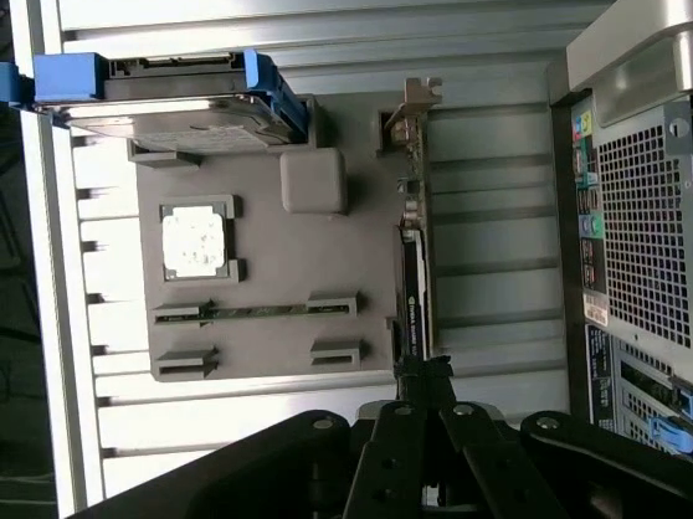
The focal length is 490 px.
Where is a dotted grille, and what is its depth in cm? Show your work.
Position in the image: (641, 183)
Edge pixels: (637, 133), (650, 331)
Span in pixels = √((650 - 637)² + (331 - 133)²) = 198 px
Physical span ≈ 11.1 cm
Depth = focal length · physical span / span in pixels = 490 · 11.1 / 198 = 27.5 cm
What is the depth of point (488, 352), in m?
0.37
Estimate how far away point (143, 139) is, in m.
0.28
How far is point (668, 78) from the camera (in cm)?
22.6
